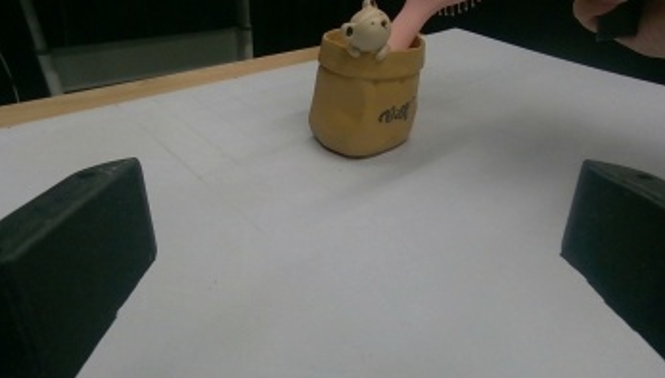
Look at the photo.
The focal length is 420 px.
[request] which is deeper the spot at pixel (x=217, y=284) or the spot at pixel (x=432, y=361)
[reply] The farther one is the spot at pixel (x=217, y=284).
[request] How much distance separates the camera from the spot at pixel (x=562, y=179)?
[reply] It's roughly 30.4 centimeters from the lens.
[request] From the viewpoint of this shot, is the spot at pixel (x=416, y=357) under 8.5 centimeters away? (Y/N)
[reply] N
